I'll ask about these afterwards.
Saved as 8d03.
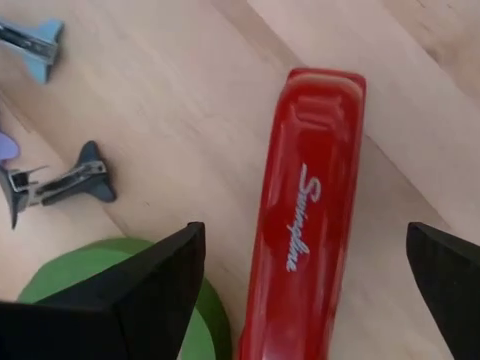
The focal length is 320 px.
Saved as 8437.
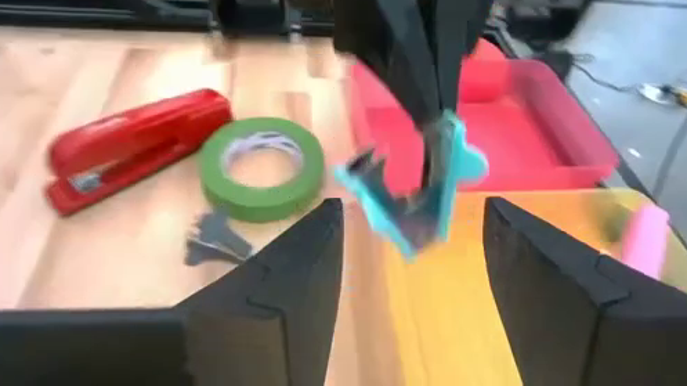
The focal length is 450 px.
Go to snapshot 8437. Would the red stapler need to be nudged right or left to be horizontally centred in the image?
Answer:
right
